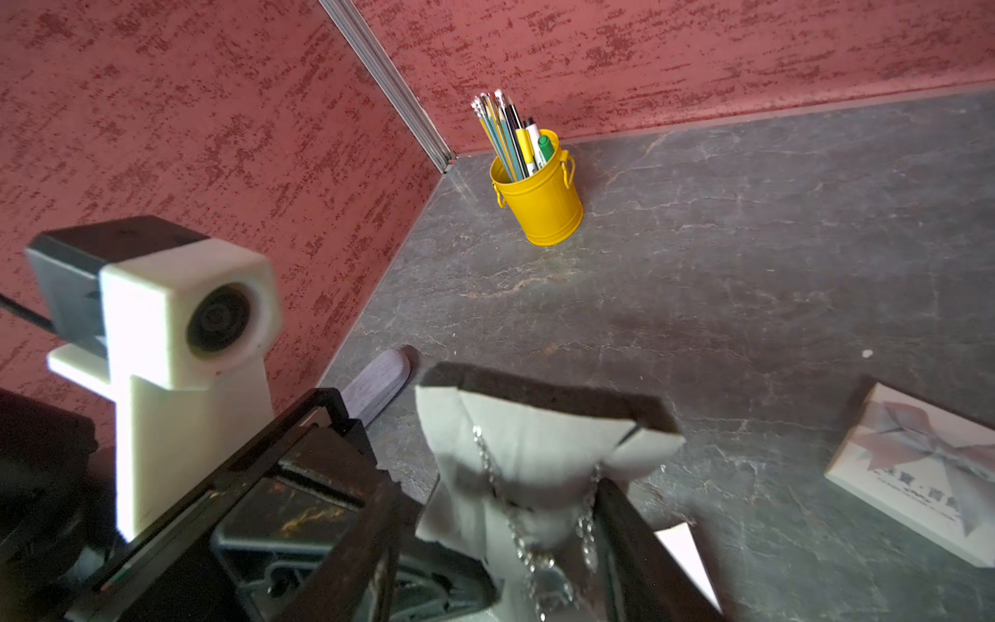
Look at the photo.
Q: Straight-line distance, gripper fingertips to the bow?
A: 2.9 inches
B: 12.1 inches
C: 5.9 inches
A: B
